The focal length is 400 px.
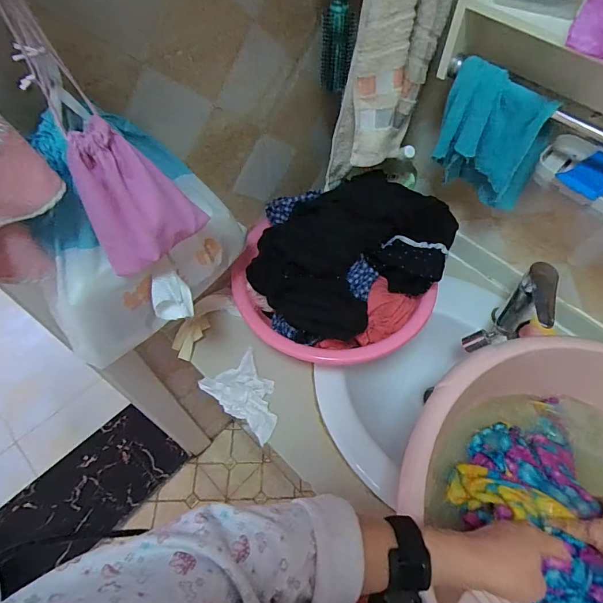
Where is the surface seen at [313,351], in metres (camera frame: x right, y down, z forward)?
(0.020, 0.077, 0.616)

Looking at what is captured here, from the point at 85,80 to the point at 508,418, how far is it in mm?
659

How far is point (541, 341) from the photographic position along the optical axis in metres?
0.519

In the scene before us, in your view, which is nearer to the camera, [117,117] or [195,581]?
[195,581]

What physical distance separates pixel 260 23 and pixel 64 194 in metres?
0.327

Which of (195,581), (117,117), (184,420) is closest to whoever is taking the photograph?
(195,581)

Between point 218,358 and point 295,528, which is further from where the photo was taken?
point 218,358

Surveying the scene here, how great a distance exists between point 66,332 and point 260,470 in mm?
972

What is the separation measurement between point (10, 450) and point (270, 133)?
51.12 inches

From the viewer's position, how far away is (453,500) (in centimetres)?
49.6

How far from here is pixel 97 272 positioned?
41.4 cm

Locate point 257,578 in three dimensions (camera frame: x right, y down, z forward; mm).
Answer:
(-30, 194, 286)

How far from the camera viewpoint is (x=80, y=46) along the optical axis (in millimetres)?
366

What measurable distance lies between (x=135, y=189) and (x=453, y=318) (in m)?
0.658

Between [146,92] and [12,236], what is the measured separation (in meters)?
0.207

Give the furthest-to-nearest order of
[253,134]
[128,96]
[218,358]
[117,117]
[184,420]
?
[184,420] > [218,358] > [253,134] > [128,96] > [117,117]

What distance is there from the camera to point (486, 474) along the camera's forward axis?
1.627 ft

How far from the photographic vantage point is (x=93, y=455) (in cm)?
129.4

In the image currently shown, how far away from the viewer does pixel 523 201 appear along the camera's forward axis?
64.7cm

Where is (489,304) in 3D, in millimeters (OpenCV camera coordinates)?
(388, 4, 798)

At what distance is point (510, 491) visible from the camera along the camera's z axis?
45.5cm

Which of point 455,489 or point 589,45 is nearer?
point 589,45

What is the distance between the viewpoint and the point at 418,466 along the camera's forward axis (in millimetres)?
438
